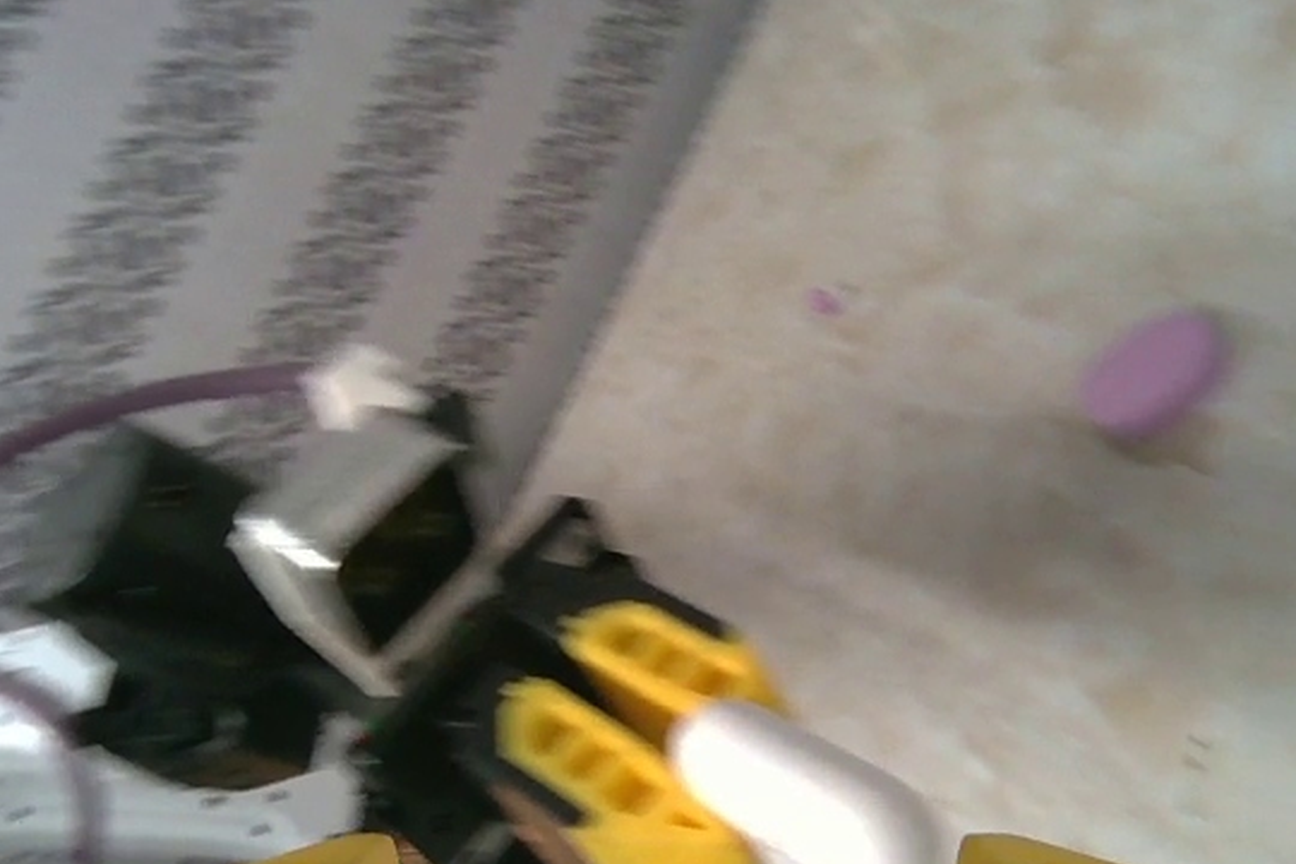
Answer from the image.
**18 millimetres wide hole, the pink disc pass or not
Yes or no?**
No

